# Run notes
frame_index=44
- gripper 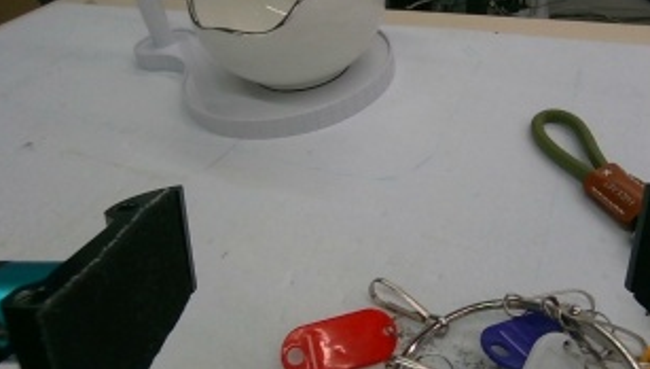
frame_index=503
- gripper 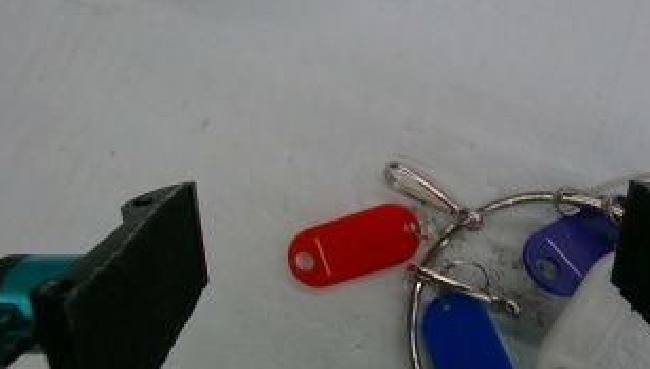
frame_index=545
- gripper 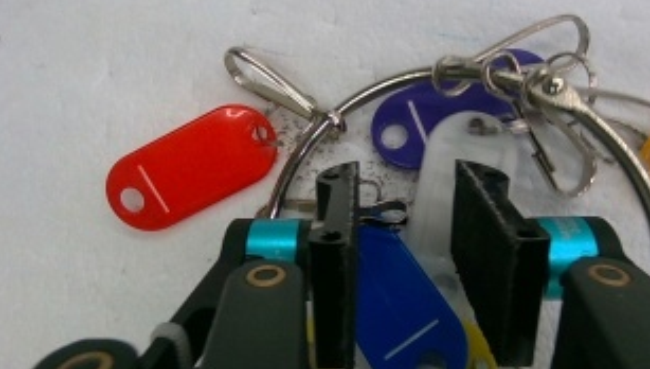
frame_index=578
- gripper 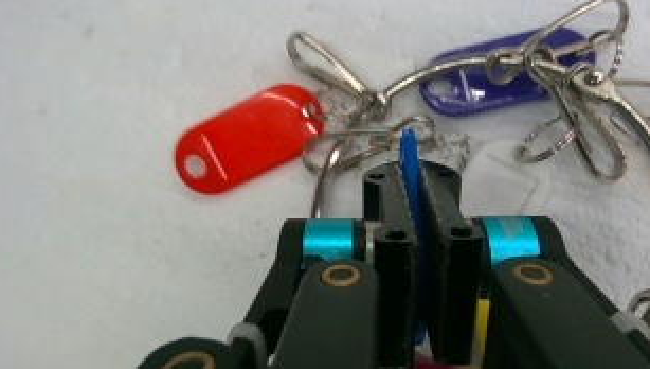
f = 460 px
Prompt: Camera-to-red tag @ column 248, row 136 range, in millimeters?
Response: Roughly 138 mm

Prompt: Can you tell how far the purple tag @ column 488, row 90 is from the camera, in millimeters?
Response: Roughly 125 mm

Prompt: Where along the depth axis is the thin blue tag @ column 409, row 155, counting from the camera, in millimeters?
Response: Roughly 105 mm

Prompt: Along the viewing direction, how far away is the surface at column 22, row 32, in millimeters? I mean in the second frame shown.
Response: Roughly 245 mm

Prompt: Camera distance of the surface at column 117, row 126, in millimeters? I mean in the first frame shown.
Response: Roughly 364 mm

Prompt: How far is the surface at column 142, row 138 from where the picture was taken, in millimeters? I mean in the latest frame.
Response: Roughly 159 mm

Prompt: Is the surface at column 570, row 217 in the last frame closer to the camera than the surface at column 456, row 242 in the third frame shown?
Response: No

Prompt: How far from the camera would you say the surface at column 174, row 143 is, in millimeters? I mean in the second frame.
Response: Roughly 201 mm

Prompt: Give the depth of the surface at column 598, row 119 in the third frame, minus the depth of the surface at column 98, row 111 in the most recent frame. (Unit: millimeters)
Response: -69 mm

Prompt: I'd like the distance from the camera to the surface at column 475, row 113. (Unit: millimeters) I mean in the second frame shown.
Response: Roughly 170 mm

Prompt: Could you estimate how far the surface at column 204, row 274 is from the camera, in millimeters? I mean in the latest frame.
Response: Roughly 142 mm

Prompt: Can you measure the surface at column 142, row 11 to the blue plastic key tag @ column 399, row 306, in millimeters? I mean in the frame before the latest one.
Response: Roughly 115 mm

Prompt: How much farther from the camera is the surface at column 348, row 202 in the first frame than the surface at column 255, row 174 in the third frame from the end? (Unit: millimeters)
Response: 70 mm

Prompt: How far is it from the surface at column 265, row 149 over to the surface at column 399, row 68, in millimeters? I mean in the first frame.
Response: Roughly 128 mm

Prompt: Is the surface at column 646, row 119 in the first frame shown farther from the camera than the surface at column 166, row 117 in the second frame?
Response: Yes

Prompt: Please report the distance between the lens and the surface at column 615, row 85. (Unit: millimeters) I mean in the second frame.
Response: Roughly 159 mm

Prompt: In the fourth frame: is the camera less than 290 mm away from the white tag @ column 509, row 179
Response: Yes

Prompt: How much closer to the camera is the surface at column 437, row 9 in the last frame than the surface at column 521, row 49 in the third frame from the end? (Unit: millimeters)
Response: 32 mm

